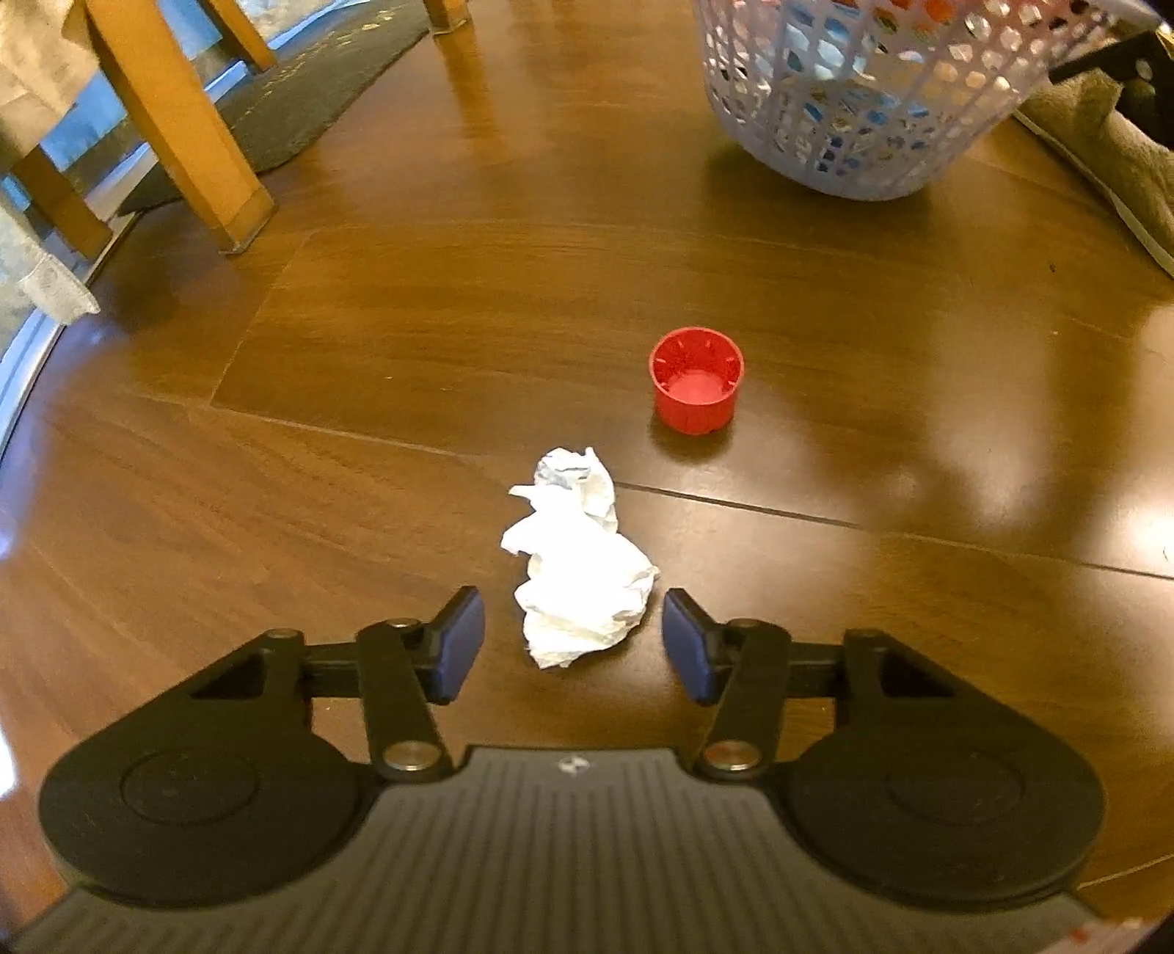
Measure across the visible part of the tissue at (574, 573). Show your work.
True size: about 5.7 cm
Endpoints: (529, 485), (611, 646)
Size in pixels = sqrt((611 - 529)^2 + (646 - 485)^2) = 181 px
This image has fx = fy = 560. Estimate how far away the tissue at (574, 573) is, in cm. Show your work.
Distance from the camera = focal length * true size / size in pixels = 560 * 5.7 / 181 = 17.6 cm
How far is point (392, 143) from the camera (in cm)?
36.1
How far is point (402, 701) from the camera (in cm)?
7.3
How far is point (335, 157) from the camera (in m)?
0.37
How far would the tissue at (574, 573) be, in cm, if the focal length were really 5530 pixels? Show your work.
Distance from the camera = focal length * true size / size in pixels = 5530 * 5.7 / 181 = 174.1 cm
